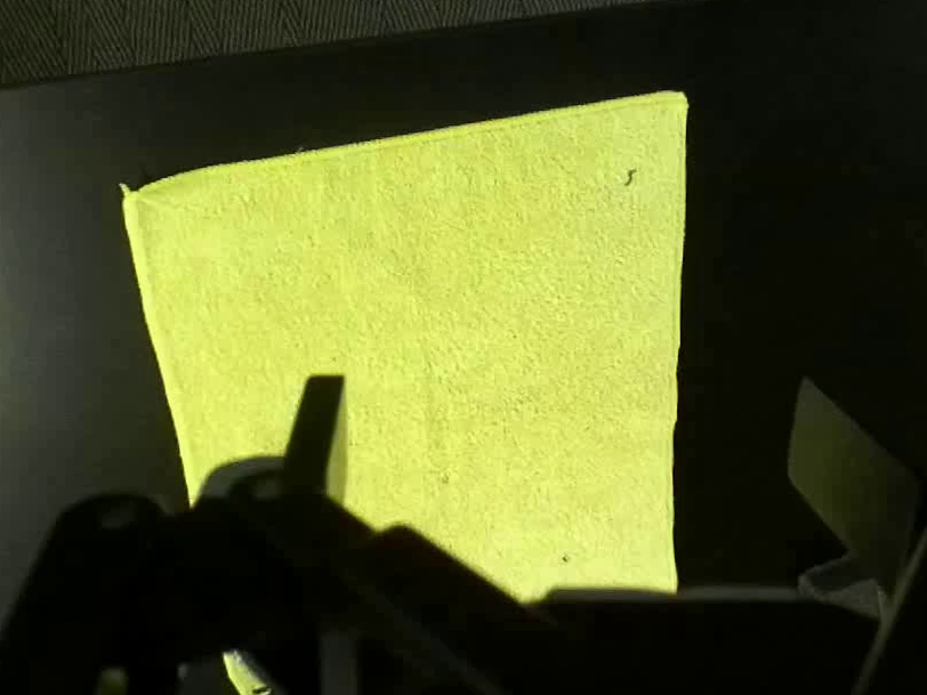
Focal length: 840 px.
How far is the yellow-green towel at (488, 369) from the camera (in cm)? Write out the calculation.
Actual size: about 31.5 cm
Endpoints: (175, 422), (678, 338)
Size in the image = sqrt((678 - 175)^2 + (422 - 338)^2) = 510 px
Depth = focal length * actual size / size in the image = 840 * 31.5 / 510 = 51.9 cm
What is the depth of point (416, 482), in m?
0.542
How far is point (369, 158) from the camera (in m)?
0.462
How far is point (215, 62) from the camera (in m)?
0.434
